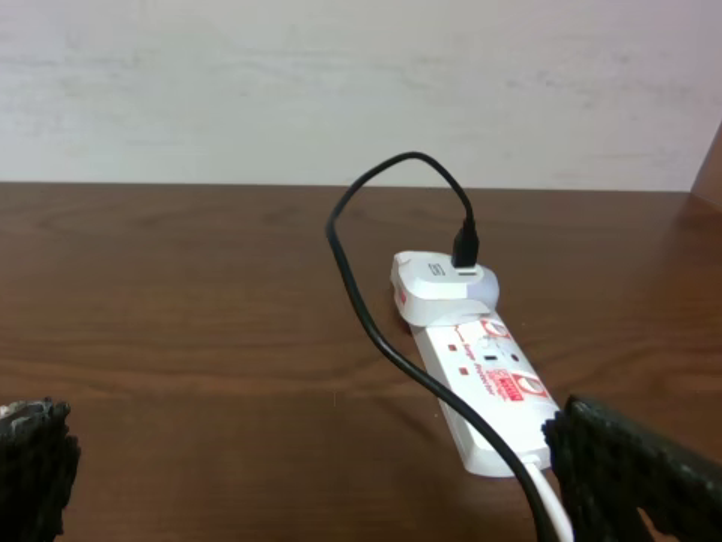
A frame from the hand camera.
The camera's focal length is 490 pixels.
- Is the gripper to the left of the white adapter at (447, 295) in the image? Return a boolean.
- true
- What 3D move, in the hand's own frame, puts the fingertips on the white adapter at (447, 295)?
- 9.8 centimetres right, 8.3 centimetres down, 22.3 centimetres forward
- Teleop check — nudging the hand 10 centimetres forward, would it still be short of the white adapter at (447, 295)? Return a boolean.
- true
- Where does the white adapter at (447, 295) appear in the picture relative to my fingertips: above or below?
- above
